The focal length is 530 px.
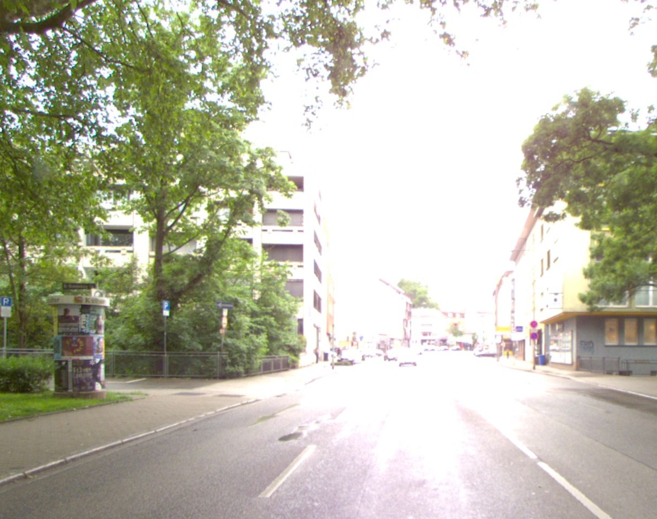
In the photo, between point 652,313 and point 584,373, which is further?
point 652,313

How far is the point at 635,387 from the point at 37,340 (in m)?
30.5

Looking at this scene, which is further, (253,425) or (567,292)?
(567,292)

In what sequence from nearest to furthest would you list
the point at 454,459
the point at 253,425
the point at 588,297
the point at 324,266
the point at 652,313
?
the point at 454,459
the point at 253,425
the point at 588,297
the point at 652,313
the point at 324,266

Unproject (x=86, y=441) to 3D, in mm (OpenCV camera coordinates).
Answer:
(-4202, 3260, 9584)

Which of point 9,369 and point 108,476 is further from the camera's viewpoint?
point 9,369

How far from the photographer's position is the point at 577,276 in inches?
1254

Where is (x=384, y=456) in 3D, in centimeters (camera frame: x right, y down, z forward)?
(90, 305, 779)

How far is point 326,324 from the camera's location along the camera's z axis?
64.6 metres

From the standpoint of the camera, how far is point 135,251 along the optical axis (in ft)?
139

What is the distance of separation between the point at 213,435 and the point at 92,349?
619cm

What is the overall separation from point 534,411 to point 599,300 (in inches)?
692

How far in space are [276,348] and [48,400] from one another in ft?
64.0

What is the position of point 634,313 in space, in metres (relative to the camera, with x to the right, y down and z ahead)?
(19.55, 3.25, 30.94)

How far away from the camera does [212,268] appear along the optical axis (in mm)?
27067

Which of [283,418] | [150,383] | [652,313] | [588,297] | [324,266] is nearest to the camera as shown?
[283,418]

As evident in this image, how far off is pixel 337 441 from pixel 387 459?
184cm

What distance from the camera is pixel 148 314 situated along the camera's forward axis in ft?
91.3

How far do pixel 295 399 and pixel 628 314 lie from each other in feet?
81.7

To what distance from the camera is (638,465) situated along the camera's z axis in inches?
260

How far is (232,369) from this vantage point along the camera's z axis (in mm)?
24371

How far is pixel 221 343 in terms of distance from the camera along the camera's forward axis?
26300mm

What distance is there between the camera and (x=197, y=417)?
1278 centimetres
